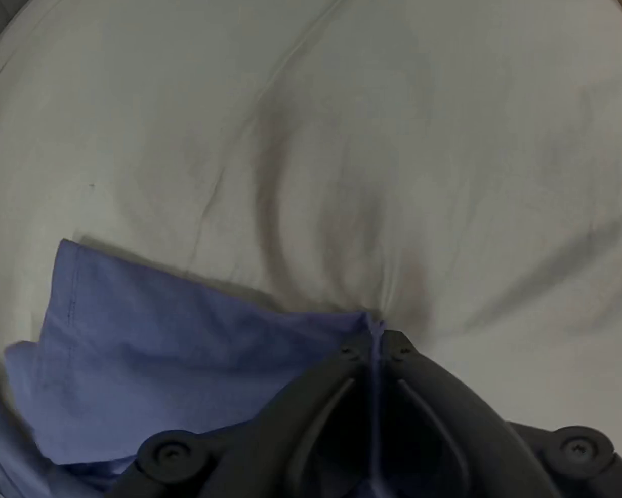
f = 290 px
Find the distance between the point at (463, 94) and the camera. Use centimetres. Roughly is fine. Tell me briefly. The estimated depth of the point at (463, 94) from the camera is 11 centimetres.
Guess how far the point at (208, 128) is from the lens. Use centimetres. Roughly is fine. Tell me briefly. From the lens, the point at (208, 128) is about 12 centimetres away.
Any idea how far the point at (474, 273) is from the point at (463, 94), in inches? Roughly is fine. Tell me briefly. As the crow flies, the point at (474, 273) to the point at (463, 94) is 3 inches.
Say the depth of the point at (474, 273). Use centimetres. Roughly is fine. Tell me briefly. In this image, the depth of the point at (474, 273) is roughly 10 centimetres.
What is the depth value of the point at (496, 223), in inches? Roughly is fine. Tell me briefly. In this image, the depth of the point at (496, 223) is roughly 4 inches.
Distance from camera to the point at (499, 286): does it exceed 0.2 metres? no
